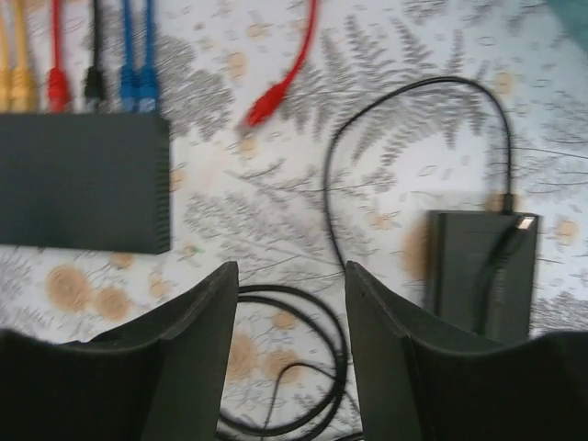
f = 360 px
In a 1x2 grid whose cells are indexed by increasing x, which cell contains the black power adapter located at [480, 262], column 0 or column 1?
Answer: column 1
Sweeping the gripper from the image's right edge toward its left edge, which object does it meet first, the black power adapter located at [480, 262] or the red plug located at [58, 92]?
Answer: the black power adapter
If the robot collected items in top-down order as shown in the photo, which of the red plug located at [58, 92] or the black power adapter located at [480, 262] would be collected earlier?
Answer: the red plug
